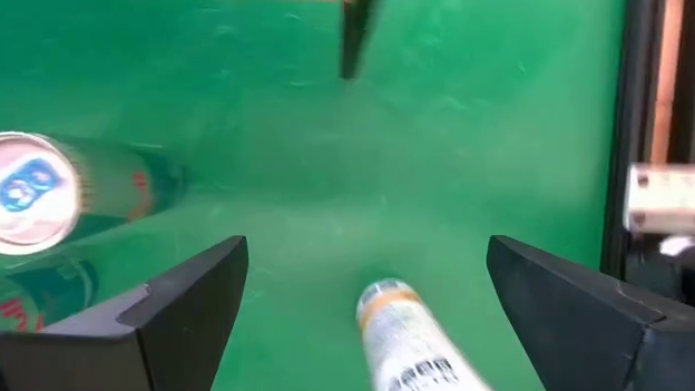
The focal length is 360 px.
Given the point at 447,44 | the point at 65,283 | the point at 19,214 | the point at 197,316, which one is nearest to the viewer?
the point at 197,316

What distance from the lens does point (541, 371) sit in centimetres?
8.5

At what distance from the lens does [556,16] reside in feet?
0.977

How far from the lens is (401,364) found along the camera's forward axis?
0.596 ft

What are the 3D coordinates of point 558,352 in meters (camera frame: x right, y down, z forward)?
(0.046, 0.035, 0.079)

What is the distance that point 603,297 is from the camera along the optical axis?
0.223 feet

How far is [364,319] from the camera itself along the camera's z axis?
0.875 ft

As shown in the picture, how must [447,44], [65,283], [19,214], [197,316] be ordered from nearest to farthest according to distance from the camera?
1. [197,316]
2. [19,214]
3. [65,283]
4. [447,44]

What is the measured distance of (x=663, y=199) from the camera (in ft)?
0.969

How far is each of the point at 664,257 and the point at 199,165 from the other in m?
0.353

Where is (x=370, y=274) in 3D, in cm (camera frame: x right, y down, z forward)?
(1.9, 6.7, 30.7)

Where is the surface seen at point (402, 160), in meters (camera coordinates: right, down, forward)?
(0.046, -0.029, 0.300)

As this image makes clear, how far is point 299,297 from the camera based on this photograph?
304mm

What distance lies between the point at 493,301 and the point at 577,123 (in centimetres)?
16.9

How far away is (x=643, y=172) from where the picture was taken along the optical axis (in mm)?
298

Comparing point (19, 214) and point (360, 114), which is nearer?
point (19, 214)

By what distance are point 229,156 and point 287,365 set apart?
184mm

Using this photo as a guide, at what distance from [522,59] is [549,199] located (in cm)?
12.1

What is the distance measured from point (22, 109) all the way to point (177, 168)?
0.126 m

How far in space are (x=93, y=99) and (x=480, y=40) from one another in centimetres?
31.4

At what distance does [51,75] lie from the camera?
276mm

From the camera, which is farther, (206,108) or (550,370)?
(206,108)

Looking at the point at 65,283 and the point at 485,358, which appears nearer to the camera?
the point at 65,283
